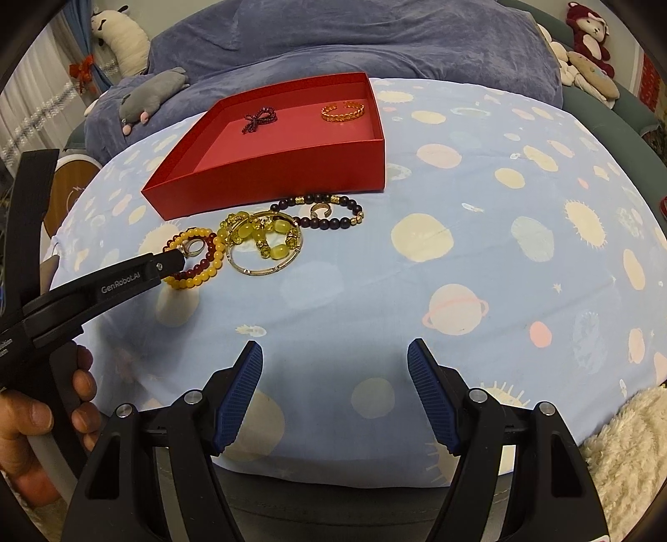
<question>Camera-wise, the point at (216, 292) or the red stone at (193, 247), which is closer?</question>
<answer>The point at (216, 292) is nearer.</answer>
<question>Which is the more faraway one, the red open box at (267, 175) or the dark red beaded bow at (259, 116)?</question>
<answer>The dark red beaded bow is further.</answer>
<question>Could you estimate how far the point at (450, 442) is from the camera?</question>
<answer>The depth is 6.3 centimeters.</answer>
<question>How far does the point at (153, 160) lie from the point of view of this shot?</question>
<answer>It's roughly 35.4 centimeters from the lens.</answer>
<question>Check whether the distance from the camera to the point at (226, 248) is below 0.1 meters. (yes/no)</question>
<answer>no</answer>
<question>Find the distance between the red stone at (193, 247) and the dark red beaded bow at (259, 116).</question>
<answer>Roughly 24.3 centimeters in a straight line.</answer>
